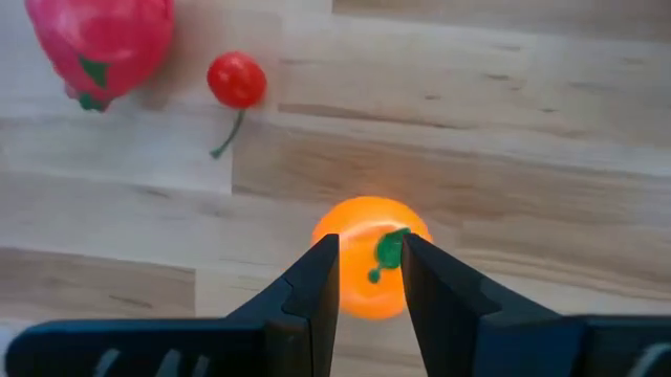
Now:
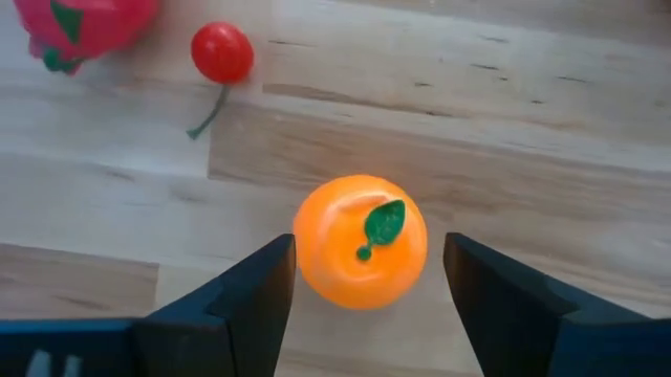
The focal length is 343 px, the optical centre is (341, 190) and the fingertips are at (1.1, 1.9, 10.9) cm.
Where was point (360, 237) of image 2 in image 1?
[371, 261]
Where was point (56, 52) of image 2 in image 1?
[88, 96]
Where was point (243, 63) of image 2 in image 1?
[257, 90]
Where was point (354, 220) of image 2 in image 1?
[365, 245]
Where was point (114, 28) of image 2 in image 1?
[137, 70]
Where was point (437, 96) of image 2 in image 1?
[447, 109]
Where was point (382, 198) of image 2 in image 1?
[389, 224]
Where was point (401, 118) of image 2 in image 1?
[411, 132]
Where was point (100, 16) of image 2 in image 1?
[122, 63]
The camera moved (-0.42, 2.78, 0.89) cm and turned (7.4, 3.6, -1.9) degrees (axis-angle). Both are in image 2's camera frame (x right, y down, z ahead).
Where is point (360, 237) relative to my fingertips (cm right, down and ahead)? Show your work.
In image 1: (371, 261)
Lens distortion: small
Without the rotation = (371, 261) rotated by (-7.4, -3.6, 1.9) degrees = (347, 309)
Disparity in y = 309 - 237 = 72 px
Pixels from centre = 309 - 190 = 119 px
Depth = (focal length × move down - pixels from centre × move ahead) / disparity = (343 × 2.78 - 119 × 0.89) / 72 = (953.54 - 105.91) / 72 = 847.63 / 72 = 11.8 cm
Right of the camera = (x - centre x) × depth / focal length = (360 - 341) × 11.8 / 343 = 0.7 cm
Down from the camera = (y - centre y) × depth / focal length = (237 - 190) × 11.8 / 343 = 1.6 cm
From the fingertips = (right, down, depth) - fingertips = (0.7, 1.6, 11.8) - (1.1, 1.9, 10.9) = (-0.4, -0.3, 0.9) cm
Between the fingers? maybe
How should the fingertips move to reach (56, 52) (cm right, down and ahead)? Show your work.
In image 1: (88, 96)
Lens distortion: small
Without the rotation = (88, 96) rotated by (-7.4, -3.6, 1.9) degrees = (64, 130)
Disparity in y = 130 - 52 = 78 px
Pixels from centre = 130 - 190 = -60 px
Depth = (focal length × move down - pixels from centre × move ahead) / disparity = (343 × 2.78 - (-60) × 0.89) / 78 = (953.54 - (-53.4)) / 78 = 1006.94 / 78 = 12.9 cm
Right of the camera ≈ -10.9 cm
Down from the camera ≈ -5.3 cm
From the fingertips = (right, down, depth) - fingertips = (-10.9, -5.3, 12.9) - (1.1, 1.9, 10.9) = (-12.0, -7.2, 2.0) cm
Between the fingers? no
